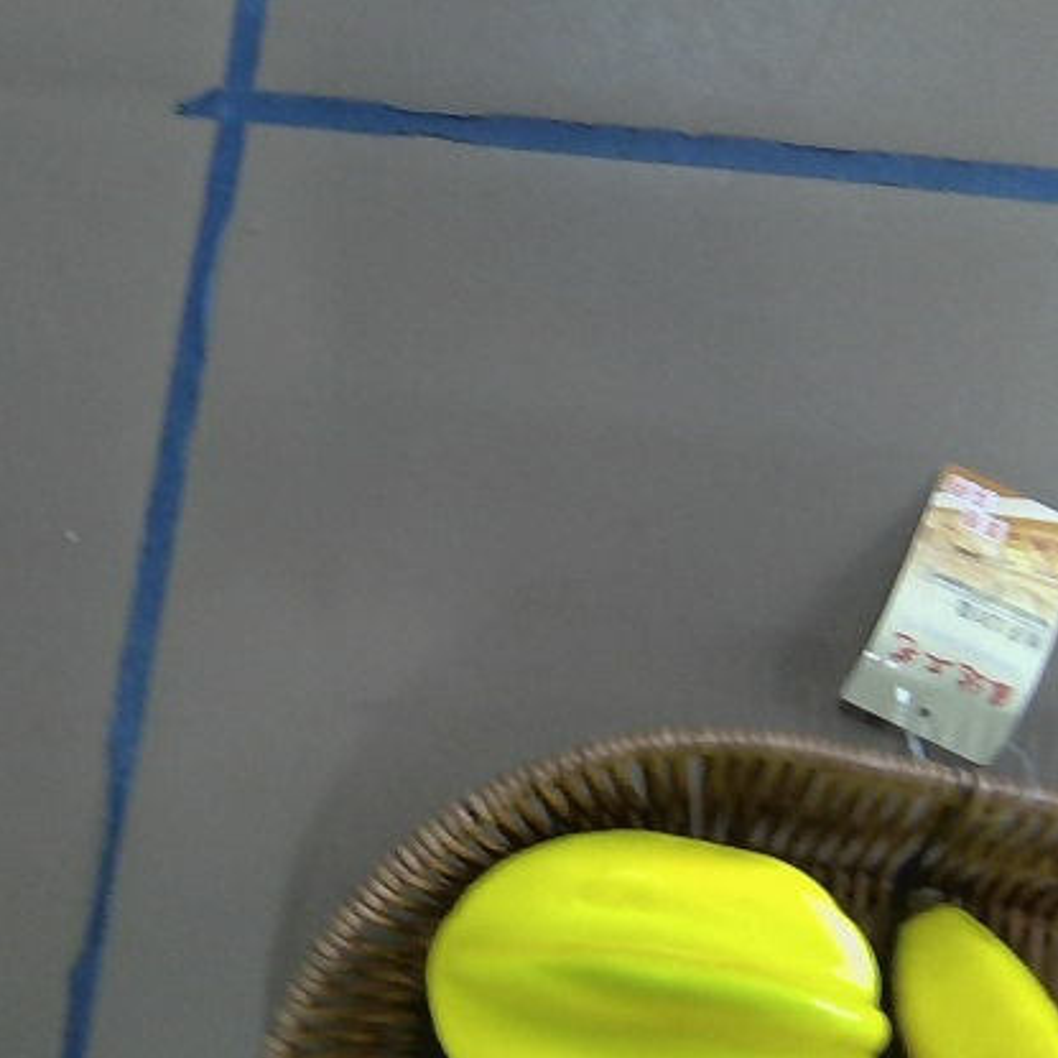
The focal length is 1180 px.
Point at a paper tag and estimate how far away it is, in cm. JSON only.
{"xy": [959, 648], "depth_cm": 31.2}
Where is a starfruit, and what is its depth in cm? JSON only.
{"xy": [618, 972], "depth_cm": 25.5}
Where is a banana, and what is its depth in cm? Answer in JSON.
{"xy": [992, 1054], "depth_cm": 25.6}
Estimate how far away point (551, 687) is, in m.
0.33
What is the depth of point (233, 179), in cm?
35.0
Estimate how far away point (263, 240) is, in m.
0.35
